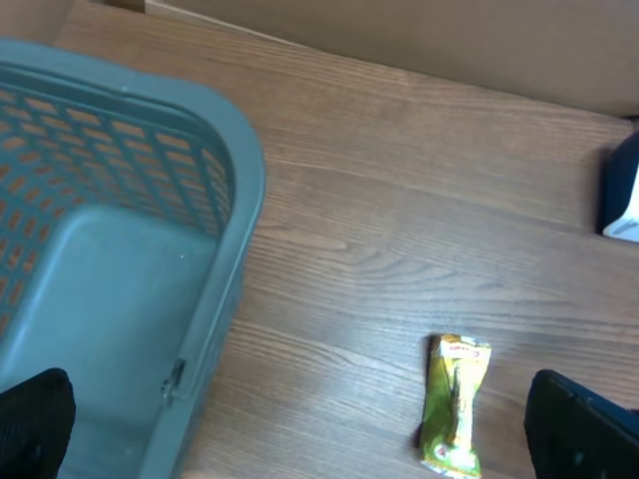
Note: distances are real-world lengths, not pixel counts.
The spot at 289,334 and the spot at 276,113: distance?
Between the spot at 289,334 and the spot at 276,113, the distance is 11.3 inches.
Judge whether the spot at 265,450 lies more than 10 inches away from the camera.
yes
please estimate depth for the spot at 276,113
The estimated depth of the spot at 276,113 from the camera is 22.4 inches.
How far is the spot at 431,208 located from the spot at 265,450?
As the crow flies, the spot at 431,208 to the spot at 265,450 is 13.4 inches.
From the camera's point of view, which is nearer: the spot at 431,208 or the spot at 241,238?
For the spot at 431,208 versus the spot at 241,238, closer to the camera is the spot at 241,238.
How far away from the viewer does the spot at 145,260 sit?
The spot at 145,260 is at a depth of 19.6 inches.
